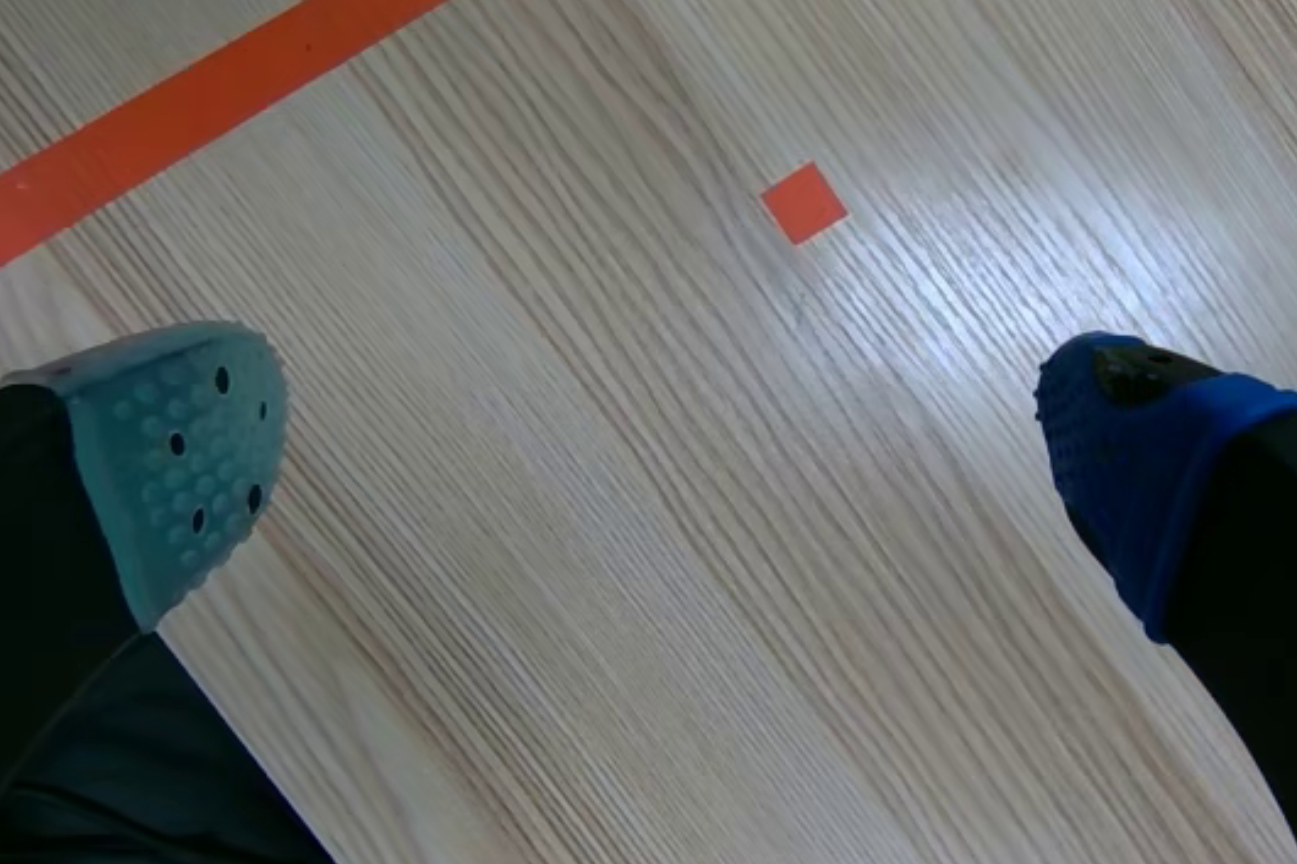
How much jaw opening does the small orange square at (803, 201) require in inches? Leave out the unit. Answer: 0.8
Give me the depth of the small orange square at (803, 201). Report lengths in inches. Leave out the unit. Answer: 11.5
